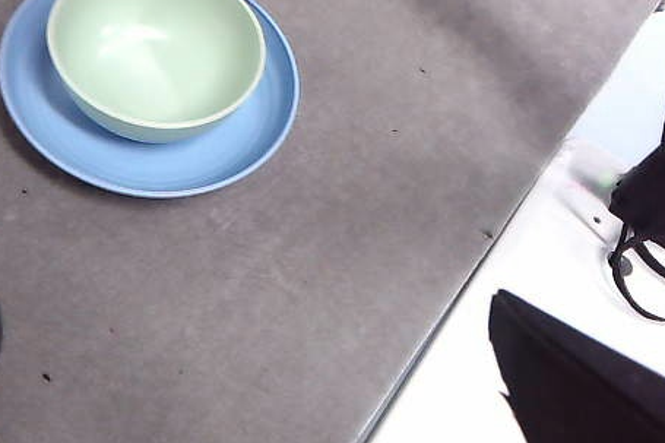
- In gripper-forward terms, how far away is the blue plate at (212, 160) from the tips? Round it.
- 33 cm.
- what's the forward distance to the green bowl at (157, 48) from the fingertips along the approach axis
Round it.
- 40 cm.
- Left or right: where is the blue plate relative to the jaws?
- Left.
